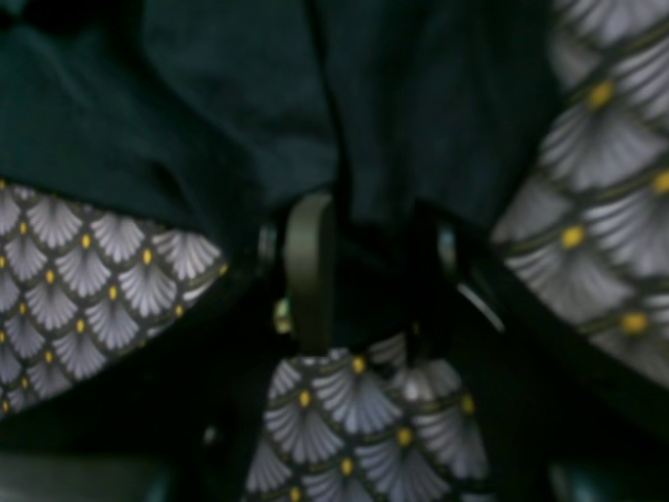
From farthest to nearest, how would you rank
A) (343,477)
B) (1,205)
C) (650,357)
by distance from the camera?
(1,205), (343,477), (650,357)

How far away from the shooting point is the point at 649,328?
9.6 centimetres

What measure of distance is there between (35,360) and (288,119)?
0.180m

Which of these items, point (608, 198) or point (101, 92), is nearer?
point (608, 198)

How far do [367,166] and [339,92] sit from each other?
0.082ft

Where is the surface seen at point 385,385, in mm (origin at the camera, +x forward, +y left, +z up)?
(132, -18, -47)

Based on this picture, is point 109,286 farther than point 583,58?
Yes

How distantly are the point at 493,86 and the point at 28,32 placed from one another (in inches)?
7.55

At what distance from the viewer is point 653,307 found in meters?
0.096

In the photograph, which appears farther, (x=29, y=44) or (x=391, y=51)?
(x=29, y=44)

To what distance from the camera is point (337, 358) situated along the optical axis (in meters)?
0.139

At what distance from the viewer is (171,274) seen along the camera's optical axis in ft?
0.539

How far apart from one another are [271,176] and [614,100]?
10.5 cm

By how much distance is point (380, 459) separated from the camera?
5.31 inches

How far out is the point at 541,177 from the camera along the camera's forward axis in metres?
0.104

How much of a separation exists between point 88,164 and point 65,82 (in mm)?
33

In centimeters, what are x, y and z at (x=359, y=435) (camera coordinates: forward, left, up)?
(13.8, -0.9, -6.7)

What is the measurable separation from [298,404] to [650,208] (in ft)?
0.430

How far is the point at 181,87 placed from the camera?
0.145m

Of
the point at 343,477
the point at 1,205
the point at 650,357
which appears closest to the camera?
the point at 650,357

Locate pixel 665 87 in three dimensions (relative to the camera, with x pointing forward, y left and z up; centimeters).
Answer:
(9.0, -8.6, 4.3)

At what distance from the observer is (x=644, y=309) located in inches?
3.80

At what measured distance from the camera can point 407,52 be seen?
110mm
